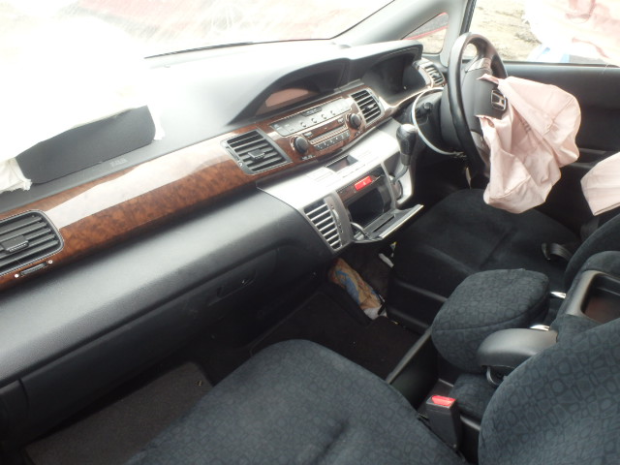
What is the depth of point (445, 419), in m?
0.800
